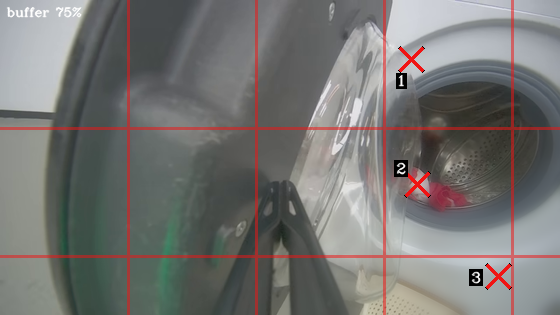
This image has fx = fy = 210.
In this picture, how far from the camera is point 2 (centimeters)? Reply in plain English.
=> Its depth is about 53.5 cm.
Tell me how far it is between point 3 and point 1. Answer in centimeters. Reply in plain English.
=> Close to 48.9 cm.
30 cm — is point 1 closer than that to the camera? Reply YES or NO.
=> NO
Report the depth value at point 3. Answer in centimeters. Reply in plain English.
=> Its depth is about 43.4 cm.
